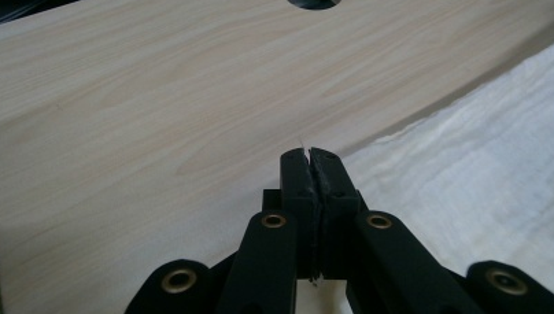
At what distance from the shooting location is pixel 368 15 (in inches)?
8.93

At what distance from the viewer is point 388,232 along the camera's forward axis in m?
0.065

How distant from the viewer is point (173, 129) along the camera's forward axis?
0.176 m

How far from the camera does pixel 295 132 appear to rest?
0.577ft

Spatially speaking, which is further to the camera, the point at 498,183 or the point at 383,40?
the point at 383,40

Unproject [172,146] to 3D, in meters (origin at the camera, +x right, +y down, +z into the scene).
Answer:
(-0.060, -0.006, 0.171)

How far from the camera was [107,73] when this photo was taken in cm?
19.6

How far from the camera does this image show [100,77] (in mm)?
195

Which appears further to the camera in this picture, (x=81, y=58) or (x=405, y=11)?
(x=405, y=11)

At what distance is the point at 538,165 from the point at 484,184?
0.037 metres

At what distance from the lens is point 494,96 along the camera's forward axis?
18.9cm

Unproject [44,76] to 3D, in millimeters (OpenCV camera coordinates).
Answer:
(-152, -53, 194)

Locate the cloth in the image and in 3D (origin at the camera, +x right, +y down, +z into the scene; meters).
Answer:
(484,169), at (0.117, 0.007, 0.165)

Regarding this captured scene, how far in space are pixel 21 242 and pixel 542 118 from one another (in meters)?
0.299

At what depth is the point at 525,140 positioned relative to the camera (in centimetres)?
17.4

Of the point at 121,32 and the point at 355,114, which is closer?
the point at 355,114

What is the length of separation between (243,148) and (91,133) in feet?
0.295

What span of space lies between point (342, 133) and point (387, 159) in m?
0.030
